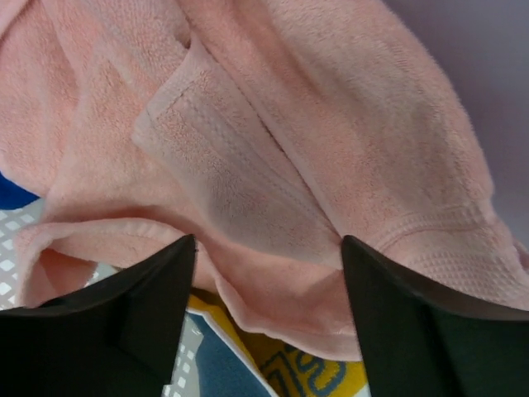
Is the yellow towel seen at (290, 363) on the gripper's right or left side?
right
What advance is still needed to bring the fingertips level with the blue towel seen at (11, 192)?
0.05 m
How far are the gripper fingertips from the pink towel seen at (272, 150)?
0.04 m
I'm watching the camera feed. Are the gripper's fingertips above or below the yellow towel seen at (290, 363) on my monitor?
above
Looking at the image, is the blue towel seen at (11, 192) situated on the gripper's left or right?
left
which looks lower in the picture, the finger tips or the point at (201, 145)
the finger tips
